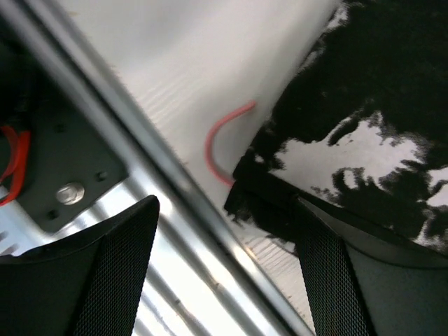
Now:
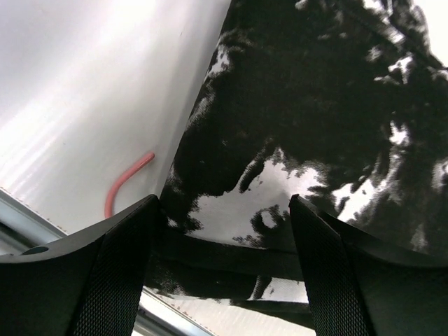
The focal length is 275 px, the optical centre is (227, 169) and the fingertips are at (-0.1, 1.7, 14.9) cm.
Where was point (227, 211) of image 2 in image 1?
[311, 159]
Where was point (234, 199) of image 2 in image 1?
[320, 150]
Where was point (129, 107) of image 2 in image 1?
[244, 59]
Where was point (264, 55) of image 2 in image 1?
[385, 12]
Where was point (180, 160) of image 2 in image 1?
[278, 106]
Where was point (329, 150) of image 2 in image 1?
[436, 126]
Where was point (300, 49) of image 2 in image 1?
[430, 9]
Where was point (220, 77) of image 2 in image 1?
[335, 32]
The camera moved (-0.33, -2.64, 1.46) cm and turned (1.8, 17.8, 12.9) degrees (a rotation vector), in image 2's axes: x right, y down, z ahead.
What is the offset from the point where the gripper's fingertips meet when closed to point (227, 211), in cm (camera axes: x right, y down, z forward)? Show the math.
In image 1: (311, 159)
Lens distortion: small
Without the rotation = (311, 159) rotated by (-1.8, -17.8, -12.9) degrees = (221, 160)
Shift in y = 160 − 211 = -51 px
Pixels from centre = 160 − 169 = -9 px
Depth = (focal length × move down − pixels from centre × move ahead) / shift = (275 × (-2.64) − (-9) × 1.46) / (-51) = (-726 − (-13.14)) / (-51) = -712.86 / (-51) = 14.0 cm
Right of the camera = (x − centre x) × depth / focal length = (227 − 227) × 14.0 / 275 = 0.0 cm
Down from the camera = (y − centre y) × depth / focal length = (211 − 169) × 14.0 / 275 = 2.1 cm
From the fingertips = (right, down, depth) − fingertips = (0.0, 2.1, 14.0) − (-0.1, 1.7, 14.9) = (0.1, 0.4, -0.9) cm
Between the fingers? yes
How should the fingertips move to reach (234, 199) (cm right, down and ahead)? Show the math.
In image 1: (320, 150)
Lens distortion: small
Without the rotation = (320, 150) rotated by (-1.8, -17.8, -12.9) degrees = (227, 150)
Shift in y = 150 − 199 = -49 px
Pixels from centre = 150 − 169 = -19 px
Depth = (focal length × move down − pixels from centre × move ahead) / shift = (275 × (-2.64) − (-19) × 1.46) / (-49) = (-726 − (-27.74)) / (-49) = -698.26 / (-49) = 14.3 cm
Right of the camera = (x − centre x) × depth / focal length = (234 − 227) × 14.3 / 275 = 0.4 cm
Down from the camera = (y − centre y) × depth / focal length = (199 − 169) × 14.3 / 275 = 1.6 cm
From the fingertips = (right, down, depth) − fingertips = (0.4, 1.6, 14.3) − (-0.1, 1.7, 14.9) = (0.5, -0.1, -0.6) cm
Between the fingers? yes
